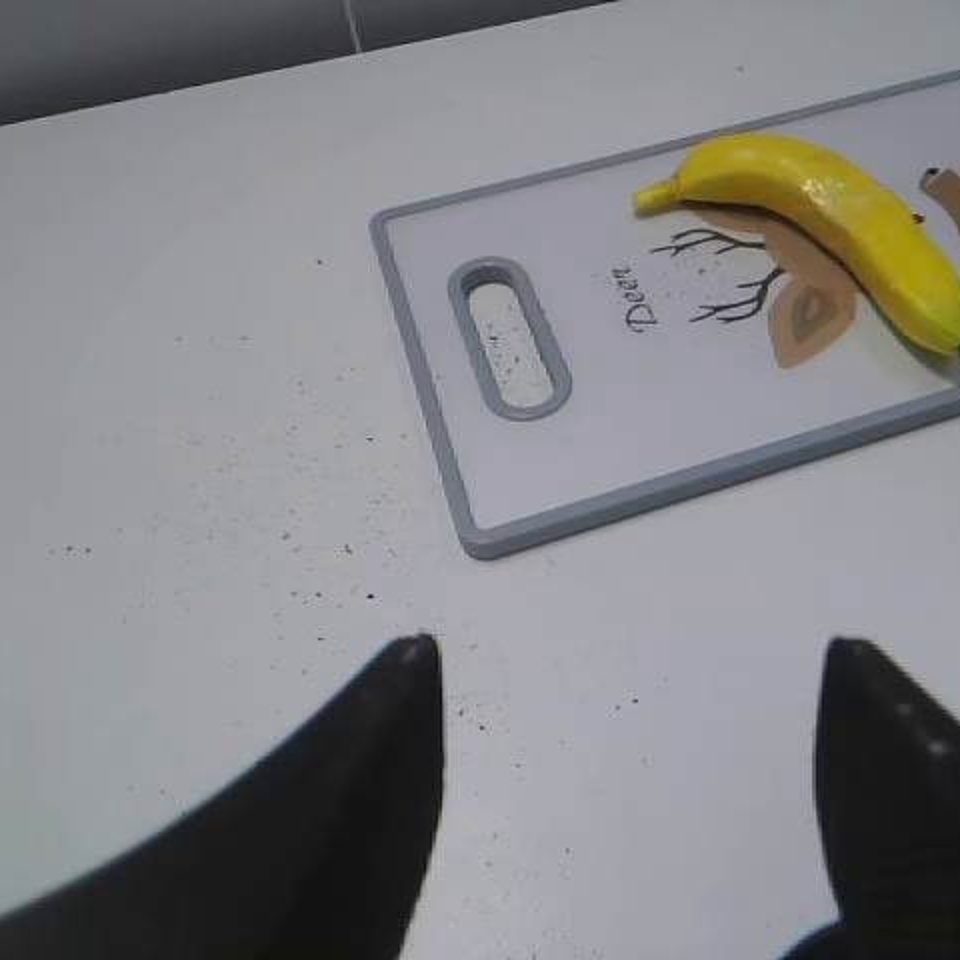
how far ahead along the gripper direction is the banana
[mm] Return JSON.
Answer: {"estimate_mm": 394}
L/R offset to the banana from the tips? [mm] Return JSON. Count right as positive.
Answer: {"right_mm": 84}
